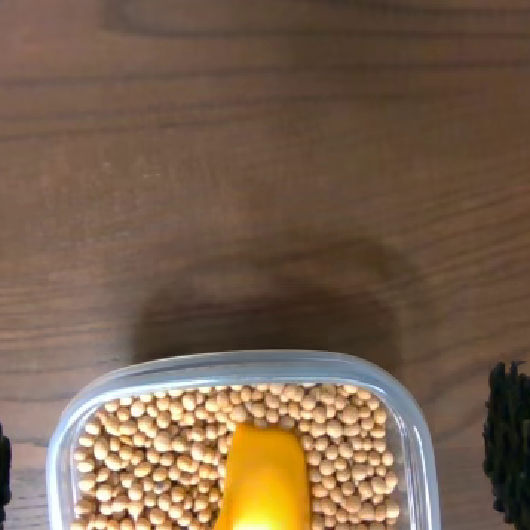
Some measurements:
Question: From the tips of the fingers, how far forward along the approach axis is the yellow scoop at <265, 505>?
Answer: 0.06 m

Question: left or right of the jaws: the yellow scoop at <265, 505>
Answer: right

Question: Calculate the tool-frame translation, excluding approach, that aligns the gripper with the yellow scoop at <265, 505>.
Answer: 0.01 m to the right / 0.09 m down

